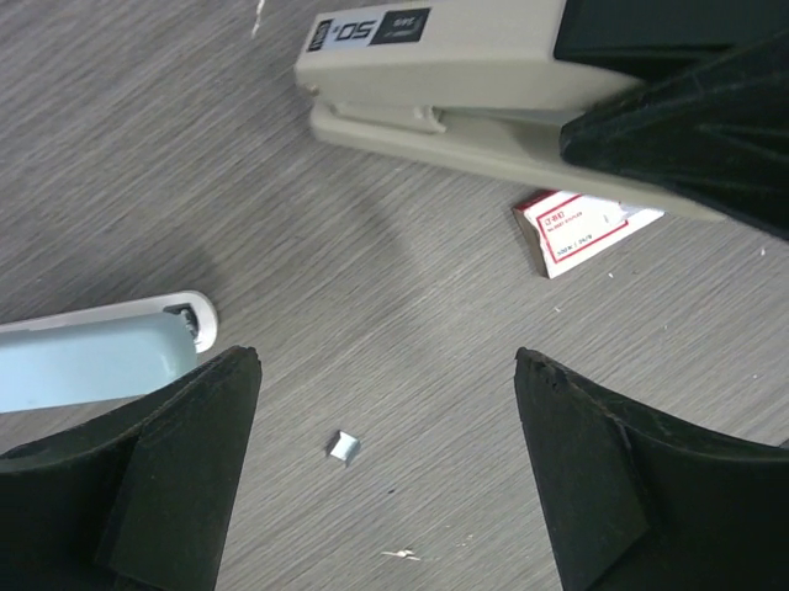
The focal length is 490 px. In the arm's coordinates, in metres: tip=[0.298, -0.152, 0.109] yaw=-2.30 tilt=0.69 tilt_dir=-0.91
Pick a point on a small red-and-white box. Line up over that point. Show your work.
Small red-and-white box: at (568, 227)
Spot straight below the gripper: (358, 296)
Error right in the image: about 0.104 m
Error up in the image: about 0.035 m
Image right, in the arm's axes = (cos(yaw), sin(yaw)) = (cos(-2.30), sin(-2.30)) = (-0.666, -0.746)
Image up, in the arm's axes = (-sin(yaw), cos(yaw)) = (0.746, -0.666)
Move = error right * image right + error up * image up = 0.104 * (-0.666, -0.746) + 0.035 * (0.746, -0.666) = (-0.043, -0.101) m
New position = tip + move = (0.298, -0.152) + (-0.043, -0.101) = (0.255, -0.253) m
Distance to move = sqrt((-0.043)^2 + (-0.101)^2) = 0.110 m
Already lined up (within 0.02 m)? 0.110 >= 0.02, so no
